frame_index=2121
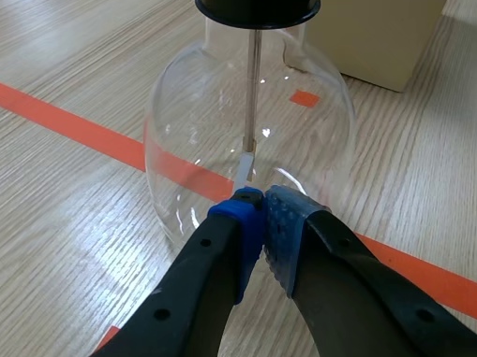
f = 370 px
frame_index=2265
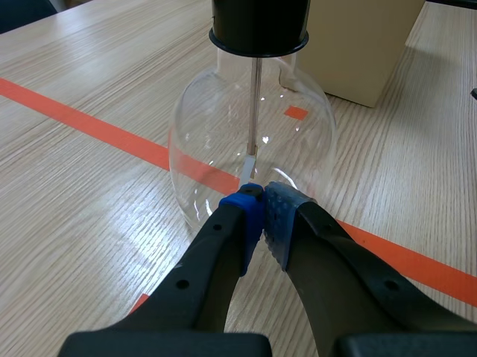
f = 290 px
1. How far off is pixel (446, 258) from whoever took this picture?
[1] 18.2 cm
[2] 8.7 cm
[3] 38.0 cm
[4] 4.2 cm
[1]
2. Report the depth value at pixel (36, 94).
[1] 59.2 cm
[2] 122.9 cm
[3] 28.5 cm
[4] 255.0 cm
[3]
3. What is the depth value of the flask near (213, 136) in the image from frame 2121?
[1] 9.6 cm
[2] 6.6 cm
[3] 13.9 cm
[3]
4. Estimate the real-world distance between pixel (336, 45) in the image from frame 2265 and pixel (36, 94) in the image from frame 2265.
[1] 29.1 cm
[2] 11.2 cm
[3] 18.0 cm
[1]
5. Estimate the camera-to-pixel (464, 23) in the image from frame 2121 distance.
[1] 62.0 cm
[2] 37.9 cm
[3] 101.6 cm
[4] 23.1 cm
[2]
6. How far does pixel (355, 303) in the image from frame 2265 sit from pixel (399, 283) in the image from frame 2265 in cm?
1.2 cm
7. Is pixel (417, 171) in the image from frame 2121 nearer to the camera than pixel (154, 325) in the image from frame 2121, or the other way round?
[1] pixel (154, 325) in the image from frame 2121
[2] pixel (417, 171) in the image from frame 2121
[1]
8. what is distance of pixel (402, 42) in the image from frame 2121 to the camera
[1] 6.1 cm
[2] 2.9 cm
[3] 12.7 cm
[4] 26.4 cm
[4]
